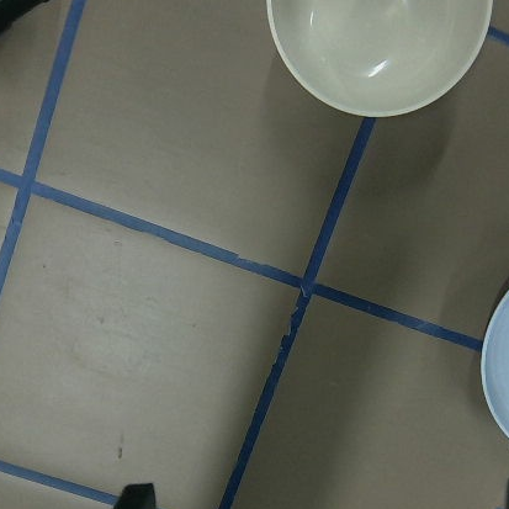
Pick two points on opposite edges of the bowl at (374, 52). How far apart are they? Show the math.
Physical size ≈ 13.4 cm
Edges: (280, 53), (477, 53)
Size in pixels = 477 − 280 = 197 px
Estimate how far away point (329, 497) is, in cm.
51.7
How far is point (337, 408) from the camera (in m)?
0.503
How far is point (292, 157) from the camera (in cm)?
46.3
